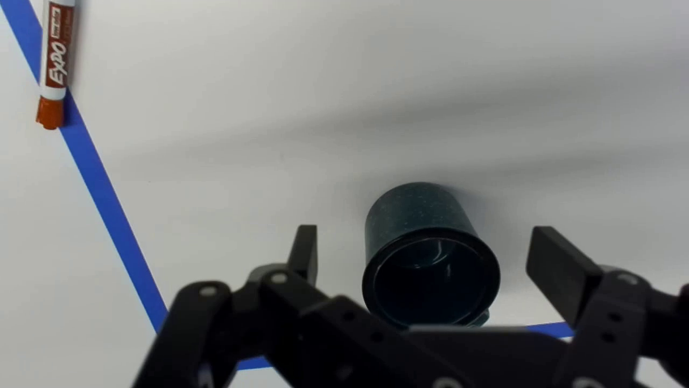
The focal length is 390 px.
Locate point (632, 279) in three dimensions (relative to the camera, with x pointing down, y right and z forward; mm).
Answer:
(24, 82, 114)

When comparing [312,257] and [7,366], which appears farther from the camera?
[7,366]

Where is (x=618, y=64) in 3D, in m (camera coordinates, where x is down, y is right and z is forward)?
(-0.103, 0.215, 0.313)

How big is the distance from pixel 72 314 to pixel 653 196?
605 millimetres

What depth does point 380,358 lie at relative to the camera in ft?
0.255

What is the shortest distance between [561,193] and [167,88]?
1.174ft

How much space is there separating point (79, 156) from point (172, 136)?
0.089m

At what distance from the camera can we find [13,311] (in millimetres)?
436

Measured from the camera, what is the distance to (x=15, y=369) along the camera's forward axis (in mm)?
477

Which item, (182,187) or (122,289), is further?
(122,289)

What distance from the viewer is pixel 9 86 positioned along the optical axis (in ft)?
1.067

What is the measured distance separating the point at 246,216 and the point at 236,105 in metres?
0.107

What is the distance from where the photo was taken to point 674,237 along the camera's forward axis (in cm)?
38.5

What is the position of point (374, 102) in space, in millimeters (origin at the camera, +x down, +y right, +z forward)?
(-77, 23, 328)

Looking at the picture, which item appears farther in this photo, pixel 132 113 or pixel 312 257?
pixel 132 113

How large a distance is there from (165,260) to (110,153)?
0.118 m

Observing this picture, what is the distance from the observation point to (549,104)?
327 mm

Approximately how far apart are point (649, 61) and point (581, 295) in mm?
283

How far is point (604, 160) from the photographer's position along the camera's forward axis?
0.349 m

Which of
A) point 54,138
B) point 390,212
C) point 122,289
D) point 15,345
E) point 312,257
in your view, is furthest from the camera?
point 15,345

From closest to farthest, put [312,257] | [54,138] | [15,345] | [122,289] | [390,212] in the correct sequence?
[312,257] → [390,212] → [54,138] → [122,289] → [15,345]

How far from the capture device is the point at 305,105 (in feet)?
1.082

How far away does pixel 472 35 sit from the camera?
304mm
